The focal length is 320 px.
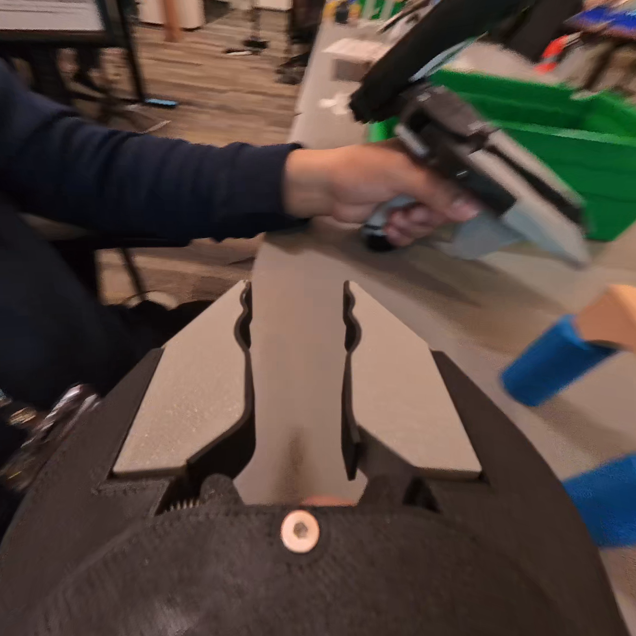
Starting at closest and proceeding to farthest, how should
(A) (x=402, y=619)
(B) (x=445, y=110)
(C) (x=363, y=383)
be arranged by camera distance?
(A) (x=402, y=619) → (C) (x=363, y=383) → (B) (x=445, y=110)

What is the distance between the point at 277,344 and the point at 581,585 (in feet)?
0.60

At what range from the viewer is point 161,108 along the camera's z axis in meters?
2.48

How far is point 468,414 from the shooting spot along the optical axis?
0.08 metres

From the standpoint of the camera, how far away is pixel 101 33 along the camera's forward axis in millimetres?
563

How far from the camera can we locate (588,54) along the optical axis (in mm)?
3371

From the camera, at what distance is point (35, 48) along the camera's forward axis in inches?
20.73

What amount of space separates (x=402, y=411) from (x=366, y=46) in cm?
135.6

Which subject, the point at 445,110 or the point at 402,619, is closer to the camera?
the point at 402,619

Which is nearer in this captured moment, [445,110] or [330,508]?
[330,508]

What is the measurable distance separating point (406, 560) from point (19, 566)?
0.06 metres

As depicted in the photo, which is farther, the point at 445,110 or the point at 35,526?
the point at 445,110

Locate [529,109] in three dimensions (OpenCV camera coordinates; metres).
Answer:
(0.283, -0.282, 0.444)

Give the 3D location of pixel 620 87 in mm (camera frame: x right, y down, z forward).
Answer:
(4059, -3121, 4516)

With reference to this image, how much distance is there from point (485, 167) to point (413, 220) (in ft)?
0.21

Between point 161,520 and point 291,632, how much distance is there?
0.03 m

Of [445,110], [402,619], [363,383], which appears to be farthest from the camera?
[445,110]

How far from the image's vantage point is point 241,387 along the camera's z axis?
0.08m

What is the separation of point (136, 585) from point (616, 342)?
200mm

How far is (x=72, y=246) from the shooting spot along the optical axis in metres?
0.37

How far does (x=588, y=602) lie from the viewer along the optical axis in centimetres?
4.9

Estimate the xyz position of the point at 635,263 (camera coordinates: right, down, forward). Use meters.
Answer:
(0.329, -0.057, 0.352)

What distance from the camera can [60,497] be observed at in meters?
0.06
